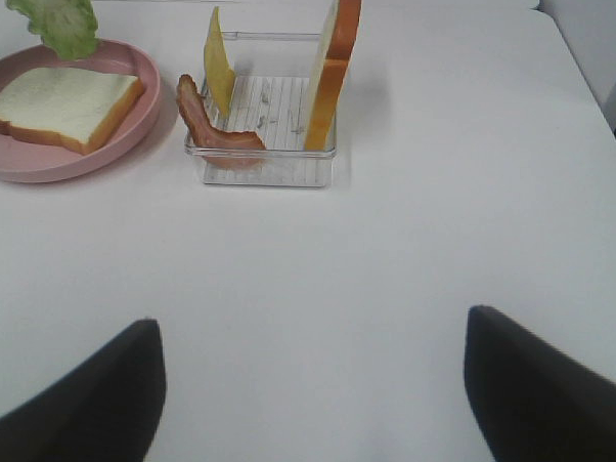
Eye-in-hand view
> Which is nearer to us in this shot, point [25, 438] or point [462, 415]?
point [25, 438]
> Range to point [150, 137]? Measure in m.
0.514
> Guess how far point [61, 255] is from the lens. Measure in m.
0.424
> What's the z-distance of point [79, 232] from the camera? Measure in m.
0.440
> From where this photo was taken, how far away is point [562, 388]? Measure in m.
0.083
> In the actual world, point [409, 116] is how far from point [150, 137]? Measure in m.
0.266
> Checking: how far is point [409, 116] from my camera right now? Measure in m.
0.530
